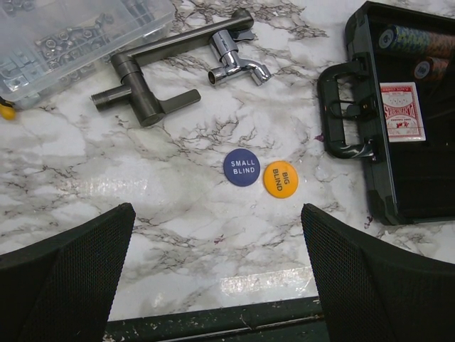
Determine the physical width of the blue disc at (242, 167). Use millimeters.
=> 47 millimeters.
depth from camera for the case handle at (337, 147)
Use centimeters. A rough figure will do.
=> 38 centimeters.
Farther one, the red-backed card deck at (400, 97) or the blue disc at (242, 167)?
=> The red-backed card deck.
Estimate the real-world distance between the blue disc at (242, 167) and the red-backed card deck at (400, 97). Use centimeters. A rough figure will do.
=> 27 centimeters.
